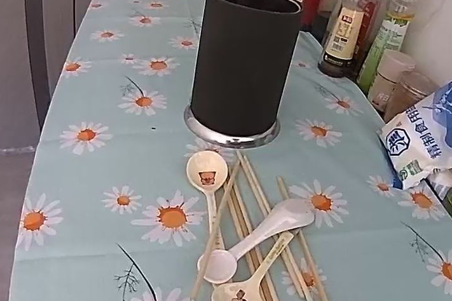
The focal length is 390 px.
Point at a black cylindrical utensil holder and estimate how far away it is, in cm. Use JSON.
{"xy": [251, 28], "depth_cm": 35.6}
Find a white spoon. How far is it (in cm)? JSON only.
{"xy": [290, 214], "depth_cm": 35.8}
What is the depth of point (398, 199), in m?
0.450
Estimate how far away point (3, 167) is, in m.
1.452
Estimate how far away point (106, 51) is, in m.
0.559
